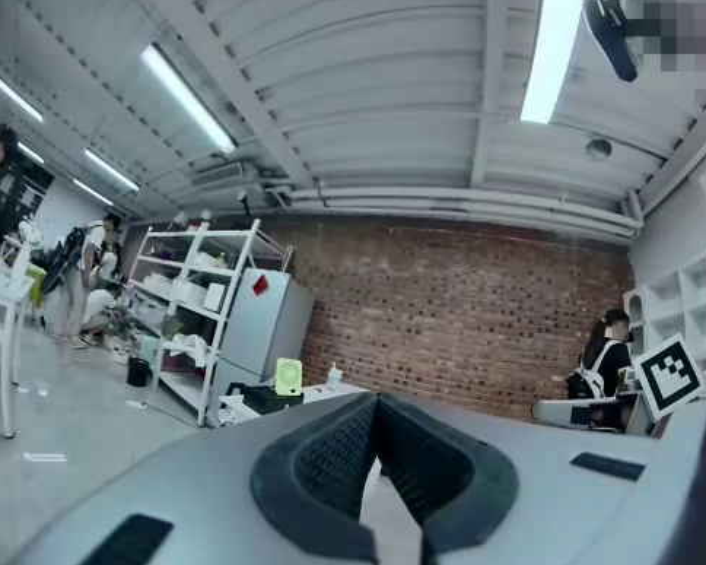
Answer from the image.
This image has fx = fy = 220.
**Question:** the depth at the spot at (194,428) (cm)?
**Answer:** It's 154.4cm away.

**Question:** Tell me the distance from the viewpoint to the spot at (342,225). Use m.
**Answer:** It's roughly 2.608m from the lens.

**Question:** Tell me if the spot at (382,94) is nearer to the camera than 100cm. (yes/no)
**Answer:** No.

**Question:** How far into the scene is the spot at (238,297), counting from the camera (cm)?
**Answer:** Looks like 191.2cm.

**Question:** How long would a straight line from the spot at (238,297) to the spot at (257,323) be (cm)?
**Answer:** About 35.3cm.

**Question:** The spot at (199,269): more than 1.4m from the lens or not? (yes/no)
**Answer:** Yes.

